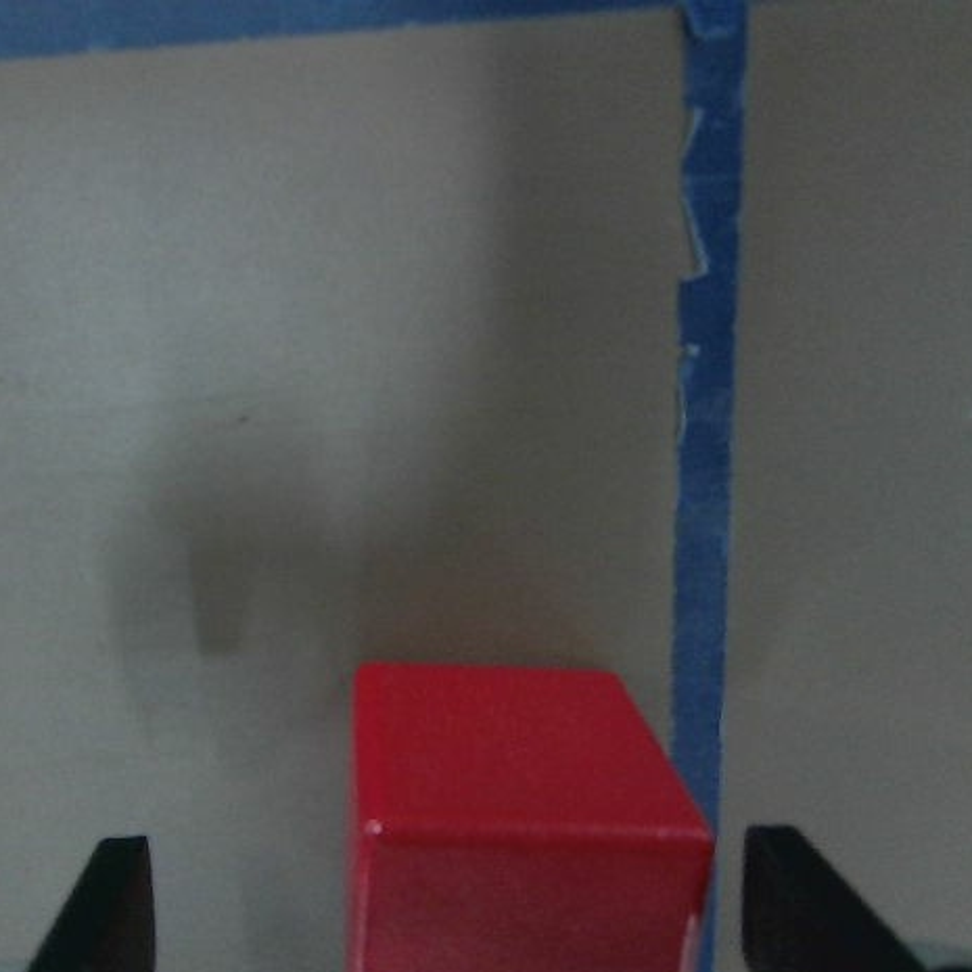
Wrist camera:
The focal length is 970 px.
Is the red block positioned to the left or right of the gripper in this frame? right
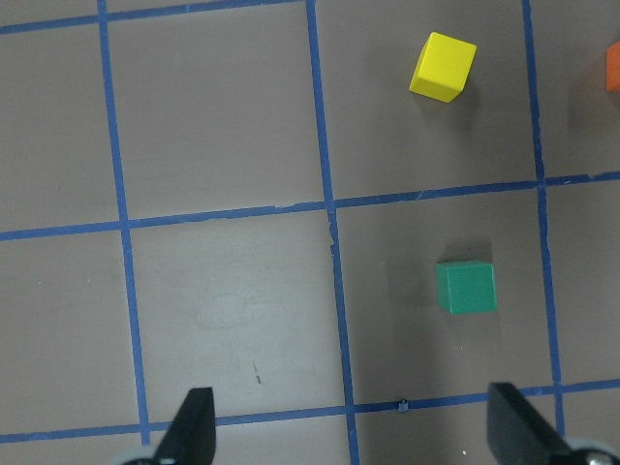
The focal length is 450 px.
Is the green block positioned to the left or right of the gripper in this frame? right
